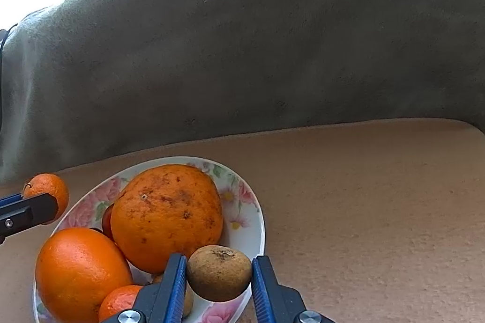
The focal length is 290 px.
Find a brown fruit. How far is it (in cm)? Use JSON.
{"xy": [220, 273], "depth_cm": 10.8}
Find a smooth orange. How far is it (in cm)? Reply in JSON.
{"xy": [80, 269], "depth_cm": 14.1}
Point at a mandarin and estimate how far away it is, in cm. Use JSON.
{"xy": [50, 188], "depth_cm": 17.9}
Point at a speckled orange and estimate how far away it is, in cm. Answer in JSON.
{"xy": [167, 216], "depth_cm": 15.9}
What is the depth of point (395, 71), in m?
0.184
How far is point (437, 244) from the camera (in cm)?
14.3
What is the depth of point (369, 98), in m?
0.210
